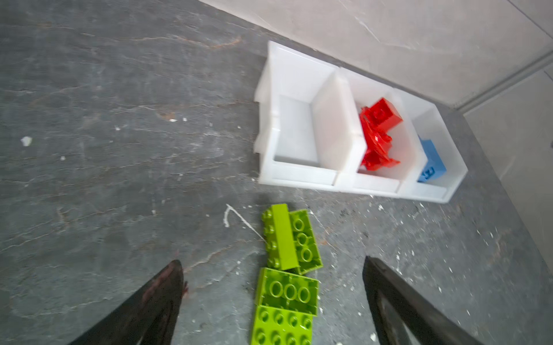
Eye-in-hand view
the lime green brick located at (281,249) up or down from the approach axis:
Down.
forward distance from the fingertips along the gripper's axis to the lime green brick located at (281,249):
8cm.
